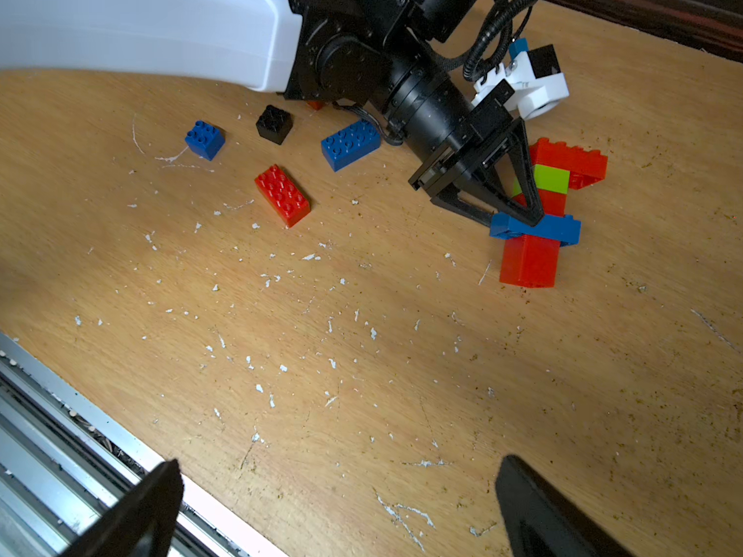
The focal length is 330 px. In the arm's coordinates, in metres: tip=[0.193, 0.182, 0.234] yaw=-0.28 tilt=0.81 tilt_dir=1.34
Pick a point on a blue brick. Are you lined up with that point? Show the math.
Blue brick: pixel (346, 146)
Where the gripper would land if lowered vertically: (344, 434)
Error right in the picture ≈ 0.004 m
Error up in the picture ≈ 0.284 m
Picture right, in the arm's axes = (cos(yaw), sin(yaw)) = (cos(-0.28), sin(-0.28)) = (0.961, -0.276)
Picture up, in the arm's axes = (-sin(yaw), cos(yaw)) = (0.276, 0.961)
Move = error right * picture right + error up * picture up = 0.004 * (0.961, -0.276) + 0.284 * (0.276, 0.961) = (0.082, 0.272) m
New position = tip + move = (0.193, 0.182) + (0.082, 0.272) = (0.275, 0.454) m
Distance to move = sqrt(0.082^2 + 0.272^2) = 0.284 m
Lined up (within 0.02 m)? 0.284 >= 0.02, so no
